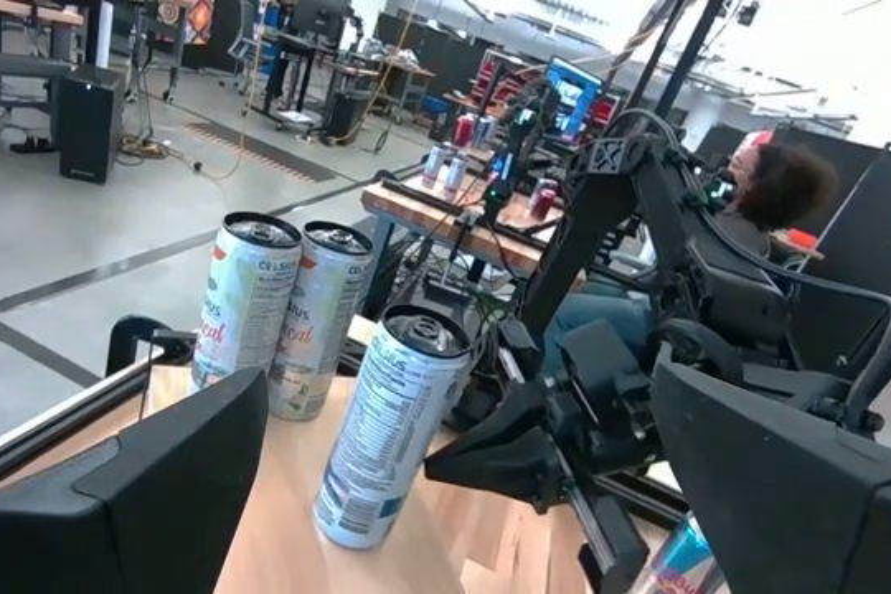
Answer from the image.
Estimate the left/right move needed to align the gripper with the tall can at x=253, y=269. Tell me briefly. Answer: Measured left/right from the fingertips, the tall can at x=253, y=269 sits 0.111m to the left.
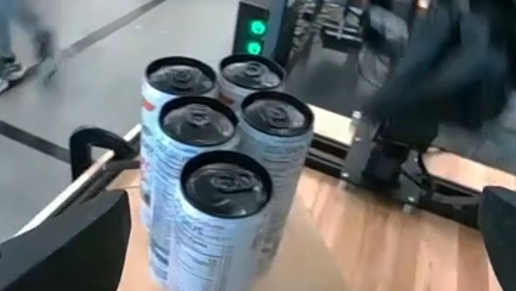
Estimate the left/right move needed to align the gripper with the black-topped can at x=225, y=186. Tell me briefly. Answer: Measured left/right from the fingertips, the black-topped can at x=225, y=186 sits 0.031m to the left.
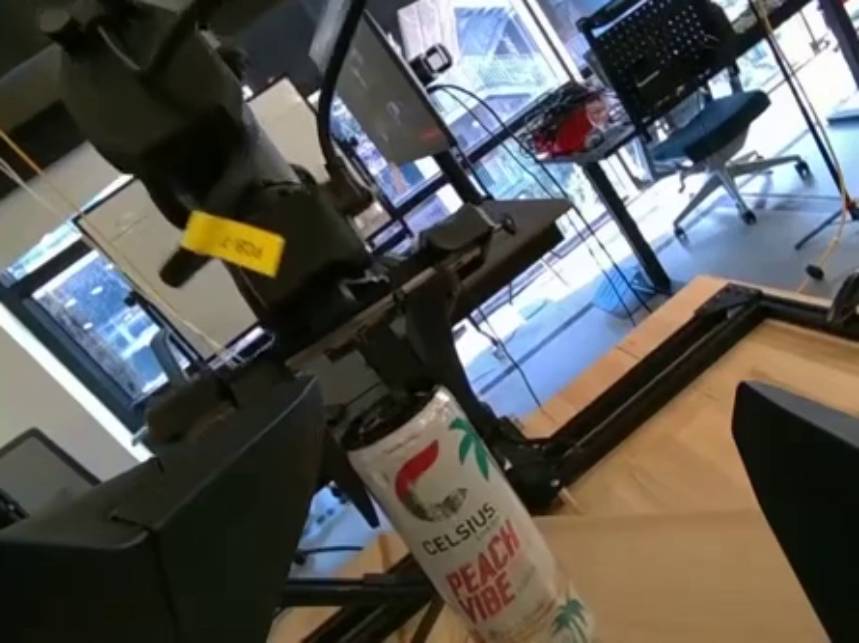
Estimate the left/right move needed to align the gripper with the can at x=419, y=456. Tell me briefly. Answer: Measured left/right from the fingertips, the can at x=419, y=456 sits 0.040m to the left.
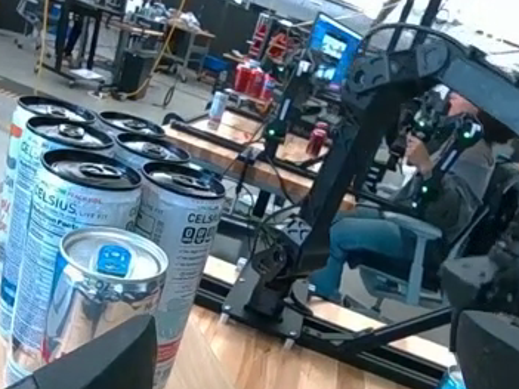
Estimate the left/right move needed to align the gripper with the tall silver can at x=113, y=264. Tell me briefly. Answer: Measured left/right from the fingertips, the tall silver can at x=113, y=264 sits 0.083m to the left.
